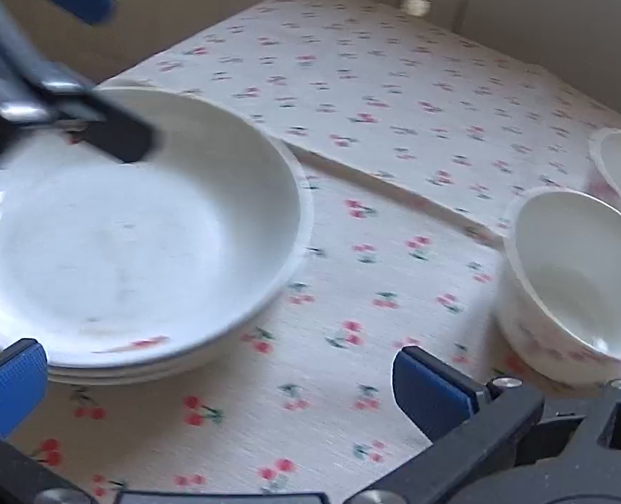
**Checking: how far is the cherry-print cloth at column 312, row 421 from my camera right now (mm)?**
224 millimetres.

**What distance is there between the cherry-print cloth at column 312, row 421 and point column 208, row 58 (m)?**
0.313 metres.

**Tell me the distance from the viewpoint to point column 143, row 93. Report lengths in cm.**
29.1 centimetres.

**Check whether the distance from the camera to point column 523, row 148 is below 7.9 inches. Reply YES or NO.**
NO.

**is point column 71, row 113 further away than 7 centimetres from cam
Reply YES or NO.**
YES.

